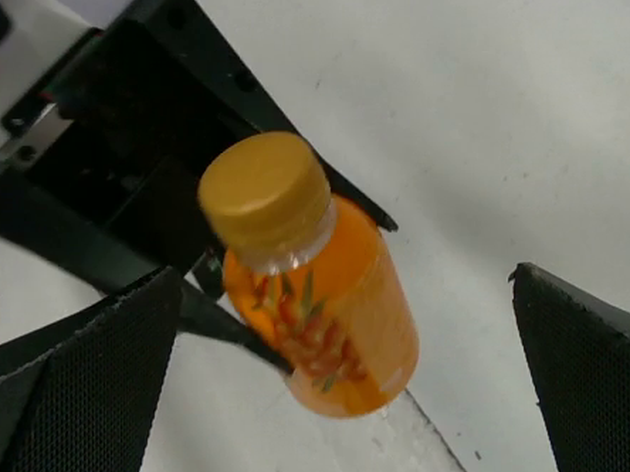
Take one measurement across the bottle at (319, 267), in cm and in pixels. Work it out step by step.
Actual span ≈ 5.4 cm
Edge pixels: (243, 319), (378, 228)
Apparent span = √((378 - 243)² + (319 - 228)²) = 163 px
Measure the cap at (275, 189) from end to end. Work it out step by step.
Actual span ≈ 3.5 cm
Edge pixels: (211, 226), (320, 165)
Apparent span = √((320 - 211)² + (226 - 165)²) = 125 px
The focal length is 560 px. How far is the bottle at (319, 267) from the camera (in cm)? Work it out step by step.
Distance = focal length × actual span / apparent span = 560 × 5.4 / 163 = 18.6 cm
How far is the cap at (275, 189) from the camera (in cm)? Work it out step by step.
Distance = focal length × actual span / apparent span = 560 × 3.5 / 125 = 15.7 cm
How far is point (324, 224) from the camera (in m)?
0.167
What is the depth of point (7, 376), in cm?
7.9
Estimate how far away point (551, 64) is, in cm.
43.6
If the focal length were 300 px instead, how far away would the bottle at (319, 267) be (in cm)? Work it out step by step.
Distance = focal length × actual span / apparent span = 300 × 5.4 / 163 = 9.9 cm
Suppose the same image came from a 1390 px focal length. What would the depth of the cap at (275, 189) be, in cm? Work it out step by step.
Distance = focal length × actual span / apparent span = 1390 × 3.5 / 125 = 38.9 cm
